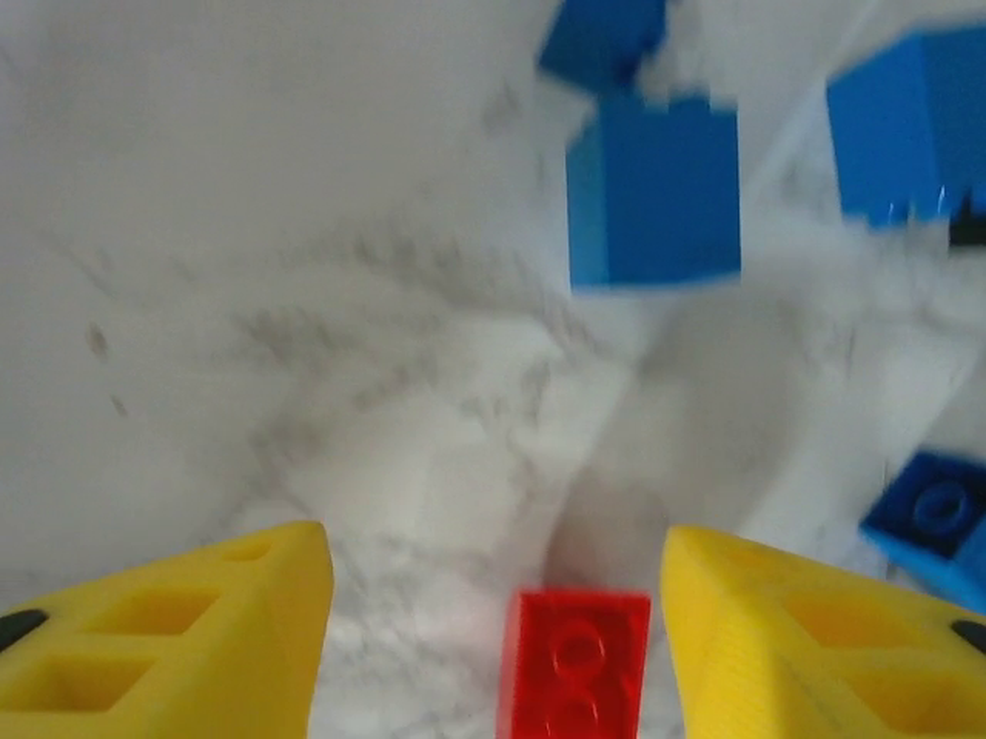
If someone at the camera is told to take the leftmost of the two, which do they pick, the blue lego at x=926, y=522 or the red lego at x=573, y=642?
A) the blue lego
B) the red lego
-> B
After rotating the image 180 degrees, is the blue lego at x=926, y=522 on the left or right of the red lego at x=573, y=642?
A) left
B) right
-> A
